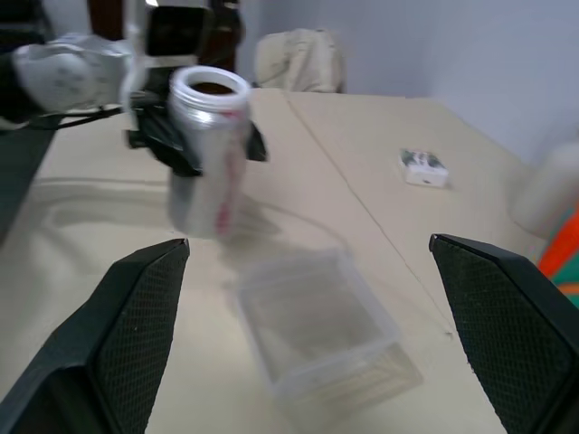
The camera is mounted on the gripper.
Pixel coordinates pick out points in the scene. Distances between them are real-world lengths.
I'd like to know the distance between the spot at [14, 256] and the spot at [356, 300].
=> 33.5 cm
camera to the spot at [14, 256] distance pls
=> 34.0 cm
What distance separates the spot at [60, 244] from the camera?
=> 36.1 cm
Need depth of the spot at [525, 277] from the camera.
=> 7.0 cm
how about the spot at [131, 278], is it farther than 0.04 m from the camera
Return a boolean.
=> True
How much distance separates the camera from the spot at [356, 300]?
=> 35.2 cm
